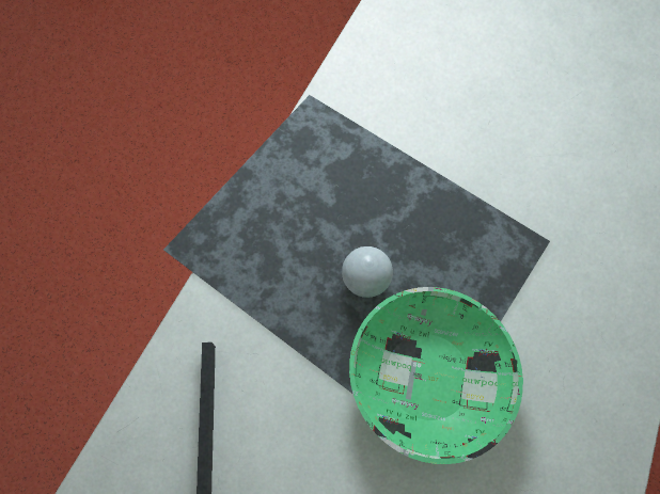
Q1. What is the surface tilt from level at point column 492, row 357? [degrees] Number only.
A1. 45

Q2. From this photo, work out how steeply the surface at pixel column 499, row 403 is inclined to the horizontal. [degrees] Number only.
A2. 50

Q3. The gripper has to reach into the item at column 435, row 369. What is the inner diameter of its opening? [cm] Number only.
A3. 16.4

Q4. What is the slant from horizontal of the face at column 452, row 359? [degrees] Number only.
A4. 0

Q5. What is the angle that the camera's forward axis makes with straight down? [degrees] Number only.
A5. 22

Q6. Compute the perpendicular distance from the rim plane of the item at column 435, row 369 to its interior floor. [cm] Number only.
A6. 4.2

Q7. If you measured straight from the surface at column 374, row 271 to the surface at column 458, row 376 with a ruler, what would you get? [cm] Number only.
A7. 14.5

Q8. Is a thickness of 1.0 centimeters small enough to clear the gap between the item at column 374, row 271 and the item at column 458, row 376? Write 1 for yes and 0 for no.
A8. 1

